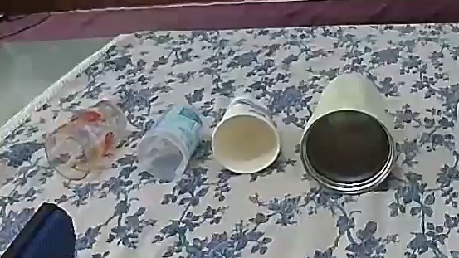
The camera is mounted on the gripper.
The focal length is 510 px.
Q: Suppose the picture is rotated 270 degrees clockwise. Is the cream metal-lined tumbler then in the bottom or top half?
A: top
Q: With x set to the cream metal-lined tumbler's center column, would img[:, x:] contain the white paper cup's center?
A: no
